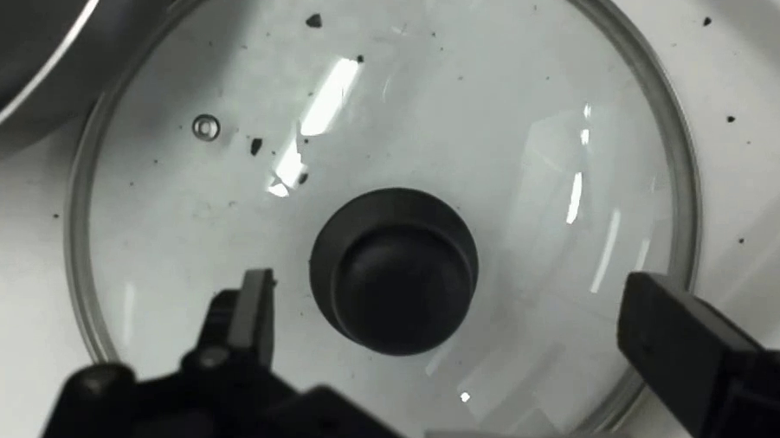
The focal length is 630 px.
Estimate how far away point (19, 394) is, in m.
0.279
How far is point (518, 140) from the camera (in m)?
0.256
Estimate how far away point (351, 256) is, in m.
0.211
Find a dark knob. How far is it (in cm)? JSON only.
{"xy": [395, 252], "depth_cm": 20.8}
